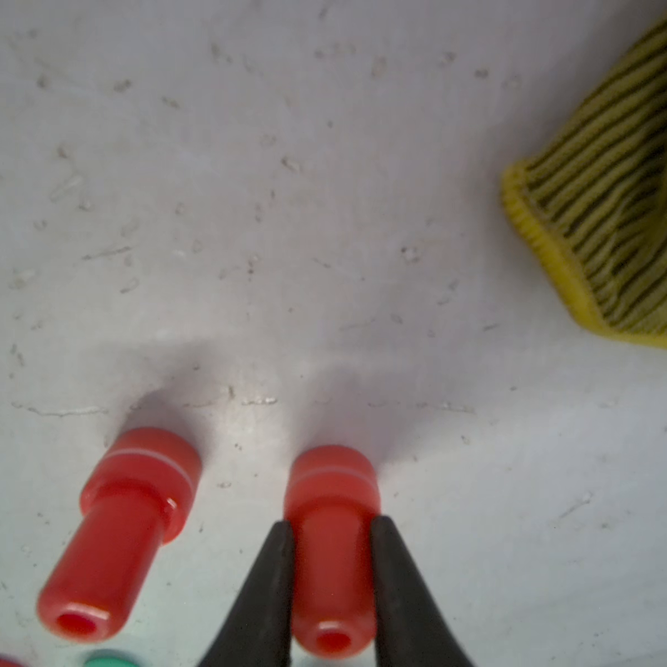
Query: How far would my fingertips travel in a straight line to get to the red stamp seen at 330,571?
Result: Around 17 millimeters to the red stamp seen at 330,571.
